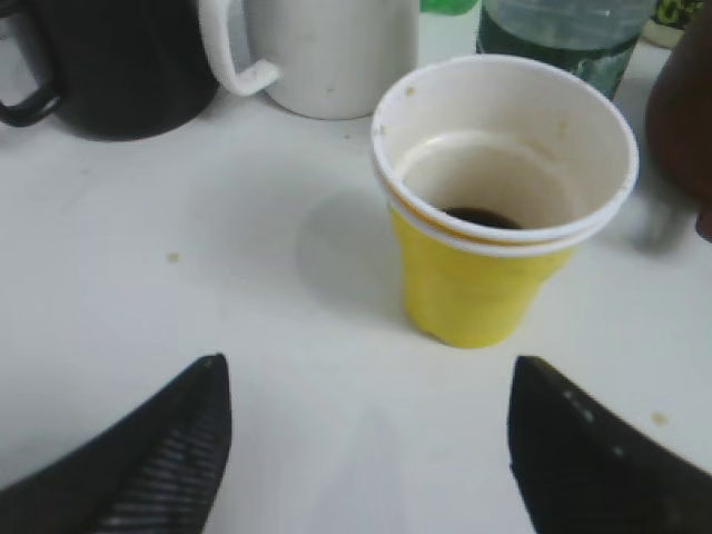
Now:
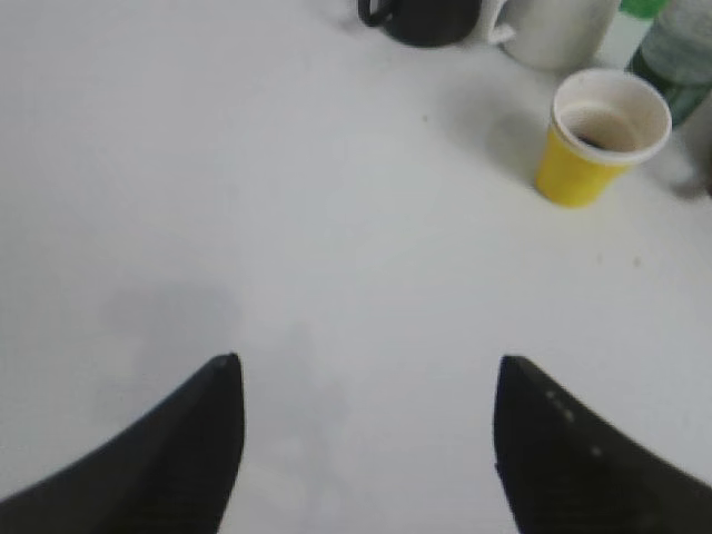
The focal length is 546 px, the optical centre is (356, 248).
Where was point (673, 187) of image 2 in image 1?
[633, 242]
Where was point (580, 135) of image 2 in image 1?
[457, 210]
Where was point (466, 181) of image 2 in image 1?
[280, 360]
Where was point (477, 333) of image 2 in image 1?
out of view
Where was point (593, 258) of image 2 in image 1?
hidden
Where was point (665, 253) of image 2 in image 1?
[690, 371]
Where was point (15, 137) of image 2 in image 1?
out of view
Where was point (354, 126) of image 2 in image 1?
[25, 321]
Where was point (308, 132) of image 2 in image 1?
out of view
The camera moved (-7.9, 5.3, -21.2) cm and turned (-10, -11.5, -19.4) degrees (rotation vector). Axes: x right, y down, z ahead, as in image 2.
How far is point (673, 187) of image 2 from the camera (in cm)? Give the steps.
Match in image 1: (633, 242)
Lens distortion: small
Corrected for the turn = (633, 242) rotated by (10, 11.5, 19.4) degrees = (788, 266)
Disparity in x = 788 - 673 = 115 px
Pixels from centre = 788 - 356 = 432 px
Depth = (focal length · move right - pixels from centre · move ahead) / disparity = (546 · (-7.9) - 432 · (-21.2)) / 115 = (-4313.4 - (-9158.4)) / 115 = 4845 / 115 = 42.1 cm
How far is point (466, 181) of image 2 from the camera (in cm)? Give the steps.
Match in image 1: (280, 360)
Lens distortion: small
Corrected for the turn = (280, 360) rotated by (10, 11.5, 19.4) degrees = (373, 252)
Disparity in x = 373 - 466 = -93 px
Pixels from centre = 373 - 356 = 17 px
Depth = (focal length · move right - pixels from centre · move ahead) / disparity = (546 · (-7.9) - 17 · (-21.2)) / (-93) = (-4313.4 - (-360.4)) / (-93) = -3953 / (-93) = 42.5 cm
